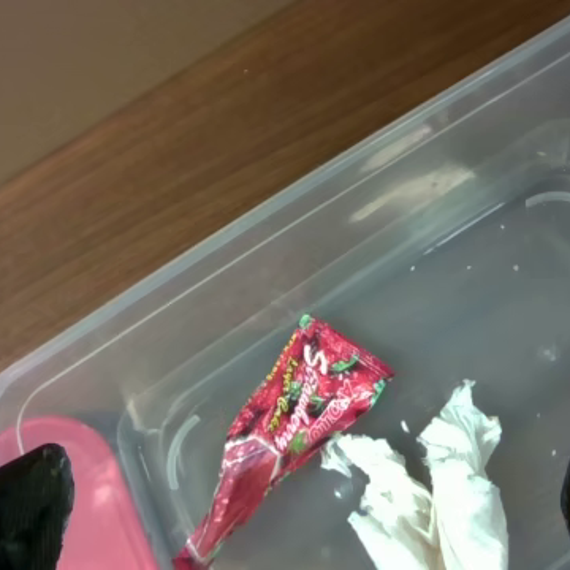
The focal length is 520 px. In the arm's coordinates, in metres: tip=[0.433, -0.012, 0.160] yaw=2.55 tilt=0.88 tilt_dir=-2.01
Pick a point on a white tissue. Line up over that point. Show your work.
White tissue: pixel (425, 531)
Going straight down, the gripper lands at: (377, 501)
Error right in the picture ~ 0.019 m
Error up in the picture ~ -0.012 m
Picture right, in the arm's axes = (cos(yaw), sin(yaw)) = (cos(2.55), sin(2.55)) = (-0.830, 0.558)
Picture up, in the arm's axes = (-sin(yaw), cos(yaw)) = (-0.558, -0.830)
Move = error right * picture right + error up * picture up = 0.019 * (-0.830, 0.558) + (-0.012) * (-0.558, -0.830) = (-0.009, 0.021) m
Goal = tip + move = (0.433, -0.012) + (-0.009, 0.021) = (0.424, 0.009) m
Distance to move = sqrt((-0.009)**2 + 0.021**2) = 0.023 m
Lined up before moving (within 0.02 m)? 0.023 >= 0.02, so no
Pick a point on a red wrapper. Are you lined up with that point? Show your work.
Red wrapper: pixel (323, 385)
Going straight down, the gripper lands at: (377, 501)
Error right in the picture ~ -0.024 m
Error up in the picture ~ 0.052 m
Picture right, in the arm's axes = (cos(yaw), sin(yaw)) = (cos(2.55), sin(2.55)) = (-0.830, 0.558)
Picture up, in the arm's axes = (-sin(yaw), cos(yaw)) = (-0.558, -0.830)
Move = error right * picture right + error up * picture up = -0.024 * (-0.830, 0.558) + 0.052 * (-0.558, -0.830) = (-0.009, -0.057) m
Goal = tip + move = (0.433, -0.012) + (-0.009, -0.057) = (0.424, -0.069) m
Distance to move = sqrt((-0.009)**2 + (-0.057)**2) = 0.058 m
Lined up (within 0.02 m)? 0.058 >= 0.02, so no
